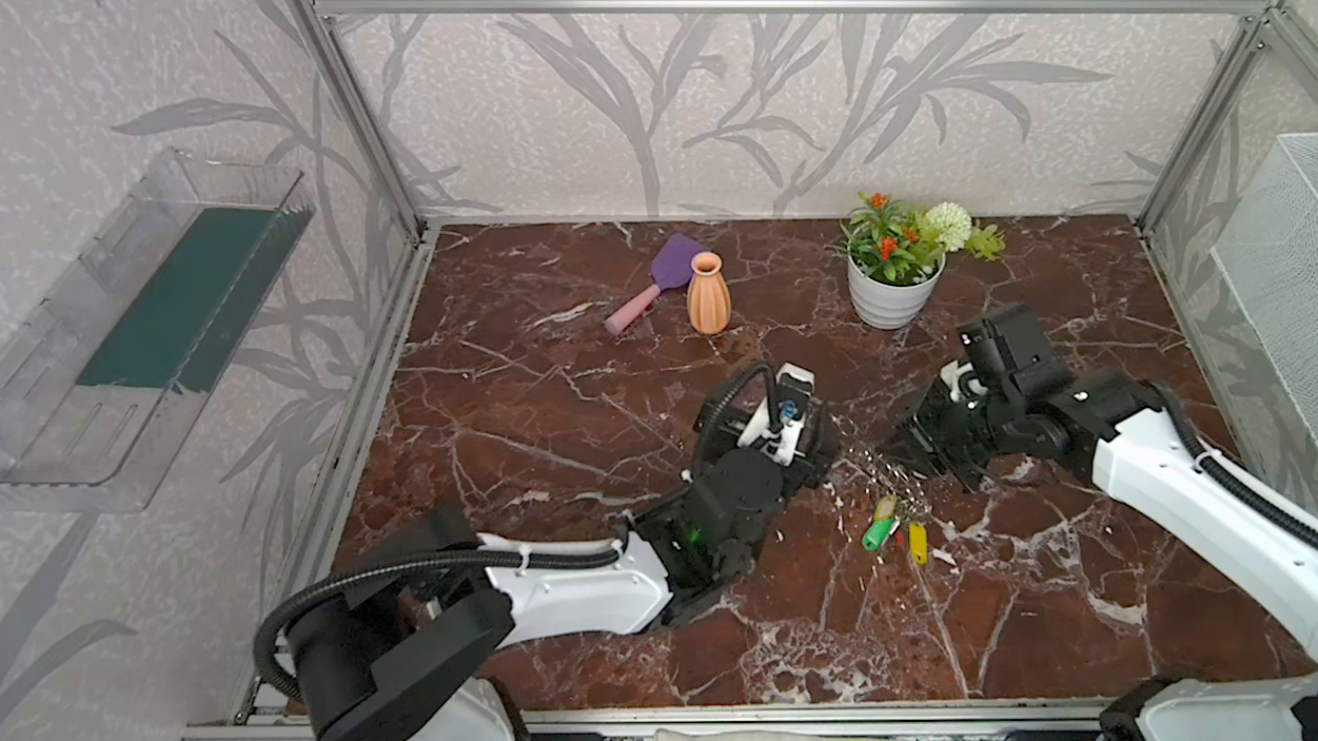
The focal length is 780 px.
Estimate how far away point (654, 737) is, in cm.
77.0
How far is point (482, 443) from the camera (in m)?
0.989
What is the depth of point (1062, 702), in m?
0.808
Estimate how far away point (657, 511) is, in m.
0.685
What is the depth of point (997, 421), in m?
0.674
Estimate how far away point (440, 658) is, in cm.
43.6
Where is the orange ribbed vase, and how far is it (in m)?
(709, 304), 1.034 m
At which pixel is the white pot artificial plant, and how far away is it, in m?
(897, 255), 0.993 m
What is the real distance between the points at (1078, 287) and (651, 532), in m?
0.792
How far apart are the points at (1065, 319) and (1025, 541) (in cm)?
35.1
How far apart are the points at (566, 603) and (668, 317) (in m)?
0.622
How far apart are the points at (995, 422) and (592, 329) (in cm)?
61.4
